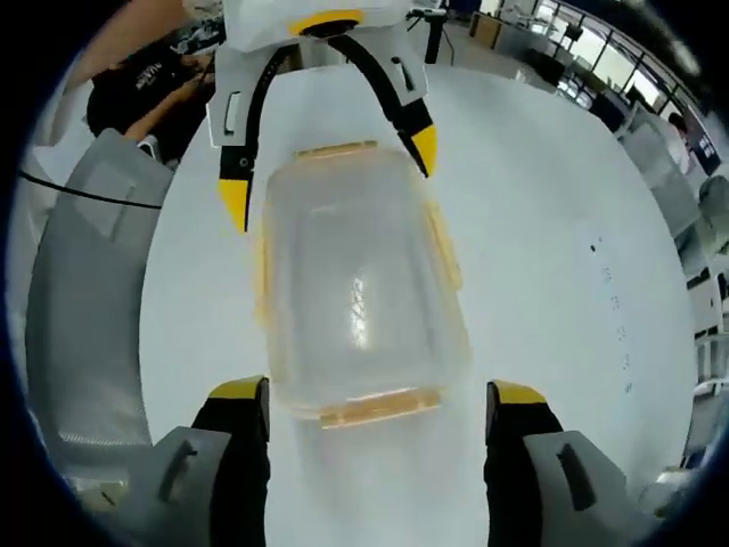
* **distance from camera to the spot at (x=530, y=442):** 49 mm
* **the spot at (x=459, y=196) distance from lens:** 243 mm
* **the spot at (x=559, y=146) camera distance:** 307 mm
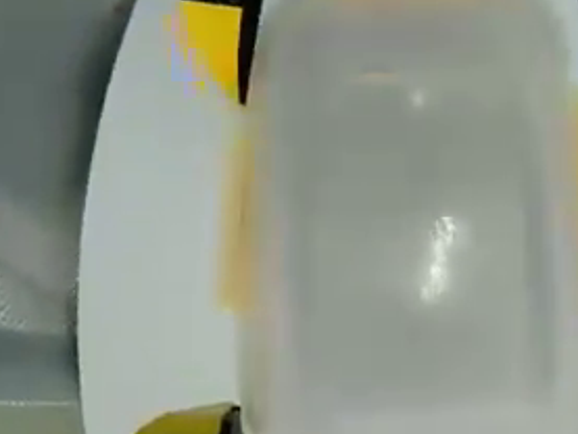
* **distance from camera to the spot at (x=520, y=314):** 162 mm
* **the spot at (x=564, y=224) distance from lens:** 165 mm
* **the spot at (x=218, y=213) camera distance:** 221 mm
